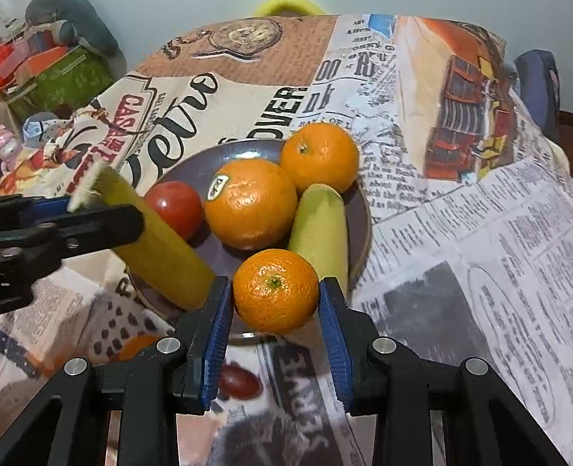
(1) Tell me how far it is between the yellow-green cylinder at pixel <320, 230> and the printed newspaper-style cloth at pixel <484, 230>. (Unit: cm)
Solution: 13.7 cm
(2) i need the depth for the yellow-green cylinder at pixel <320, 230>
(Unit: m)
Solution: 0.188 m
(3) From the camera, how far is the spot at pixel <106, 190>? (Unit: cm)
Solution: 12.6 cm
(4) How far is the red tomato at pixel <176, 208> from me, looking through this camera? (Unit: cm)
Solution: 22.0 cm
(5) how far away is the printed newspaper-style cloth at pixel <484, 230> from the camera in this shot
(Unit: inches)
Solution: 8.3 in
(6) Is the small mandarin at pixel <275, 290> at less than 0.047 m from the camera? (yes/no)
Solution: no
